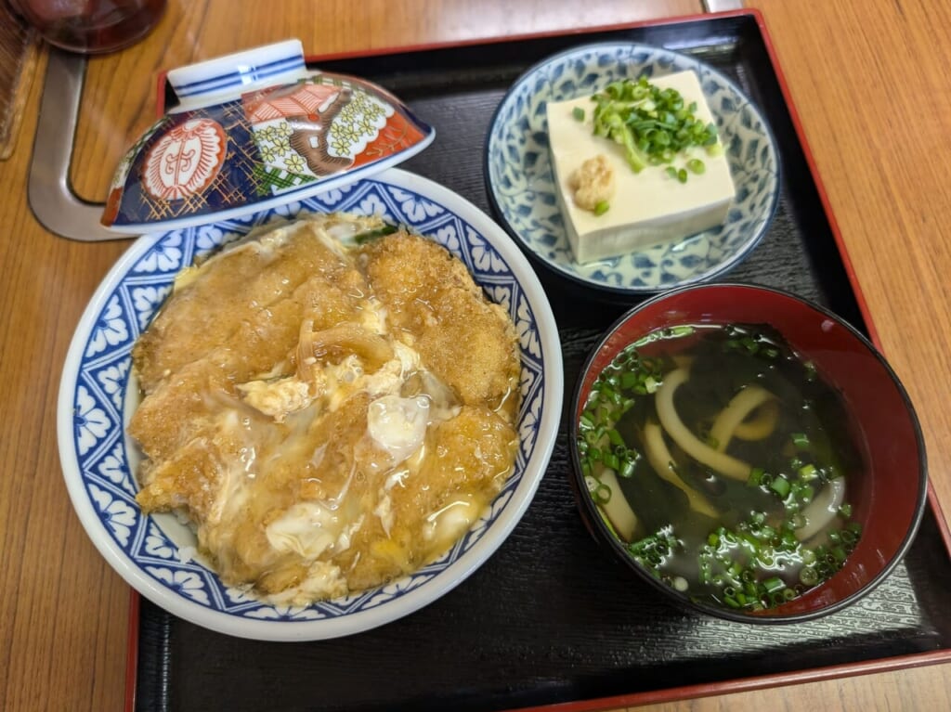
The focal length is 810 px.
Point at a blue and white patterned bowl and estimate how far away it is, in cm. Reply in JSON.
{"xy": [164, 535], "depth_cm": 24.6}
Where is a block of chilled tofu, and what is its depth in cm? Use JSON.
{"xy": [632, 191], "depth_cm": 31.4}
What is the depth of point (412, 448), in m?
0.250
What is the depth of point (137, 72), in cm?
35.5
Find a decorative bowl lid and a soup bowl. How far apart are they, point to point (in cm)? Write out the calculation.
Decorative bowl lid: at (255, 140), depth ≈ 25.4 cm
Soup bowl: at (861, 403), depth ≈ 25.6 cm
Offset across the image ≈ 20.9 cm
Depth offset = 25.6 - 25.4 = 0.2 cm
Straight-line distance = sqrt(offset across the image^2 + depth offset^2) = sqrt(20.9^2 + 0.2^2) = 20.9 cm
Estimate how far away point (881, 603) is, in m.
0.262
